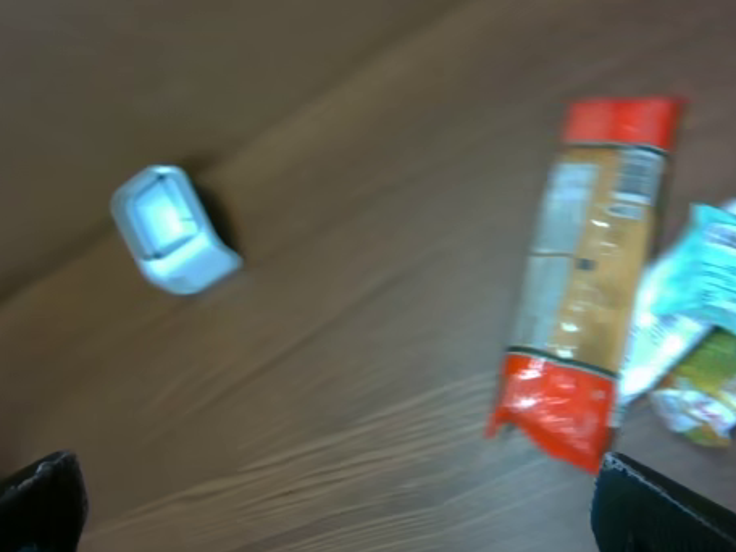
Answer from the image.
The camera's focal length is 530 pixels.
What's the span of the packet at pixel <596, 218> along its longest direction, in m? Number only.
0.287

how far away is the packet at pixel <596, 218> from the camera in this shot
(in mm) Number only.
402

